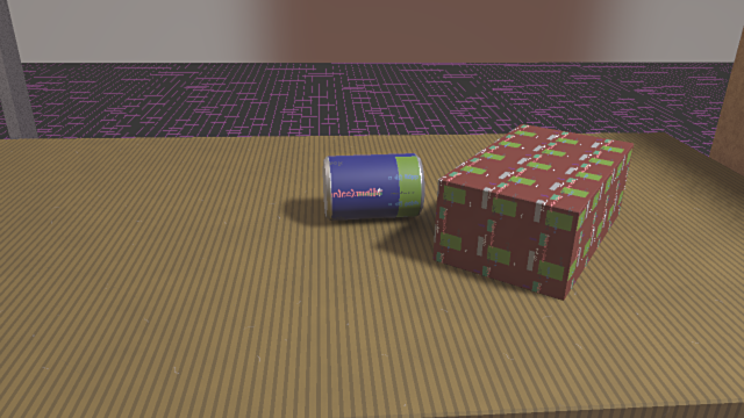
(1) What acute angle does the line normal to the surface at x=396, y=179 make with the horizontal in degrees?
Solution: 34
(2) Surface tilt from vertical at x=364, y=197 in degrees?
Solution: 3
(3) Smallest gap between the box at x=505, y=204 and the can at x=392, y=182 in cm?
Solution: 4.8
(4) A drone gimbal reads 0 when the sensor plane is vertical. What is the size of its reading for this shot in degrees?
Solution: 24
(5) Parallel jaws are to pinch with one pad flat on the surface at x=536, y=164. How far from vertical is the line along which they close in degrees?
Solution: 0
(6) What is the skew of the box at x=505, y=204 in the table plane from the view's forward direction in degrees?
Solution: 32
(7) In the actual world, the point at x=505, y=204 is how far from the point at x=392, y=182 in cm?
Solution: 15.3
